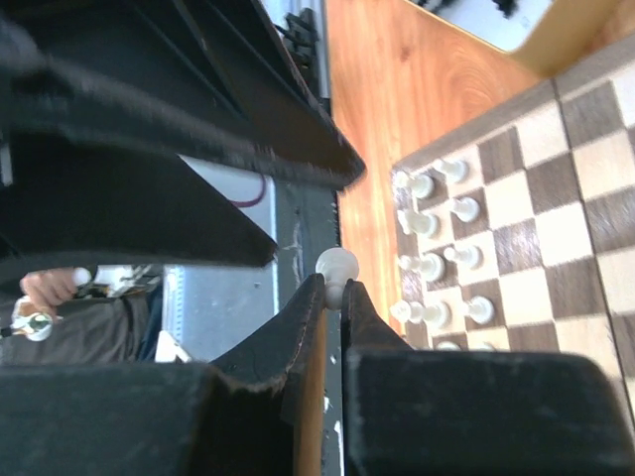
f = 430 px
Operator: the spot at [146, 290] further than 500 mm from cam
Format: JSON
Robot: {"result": true}
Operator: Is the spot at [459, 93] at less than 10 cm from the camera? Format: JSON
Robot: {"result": false}
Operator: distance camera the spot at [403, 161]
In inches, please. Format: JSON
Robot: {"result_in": 13.4}
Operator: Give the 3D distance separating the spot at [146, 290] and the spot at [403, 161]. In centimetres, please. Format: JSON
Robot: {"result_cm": 93.1}
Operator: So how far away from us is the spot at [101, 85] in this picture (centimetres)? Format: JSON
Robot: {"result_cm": 8.7}
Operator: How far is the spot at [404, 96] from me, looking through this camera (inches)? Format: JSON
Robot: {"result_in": 15.3}
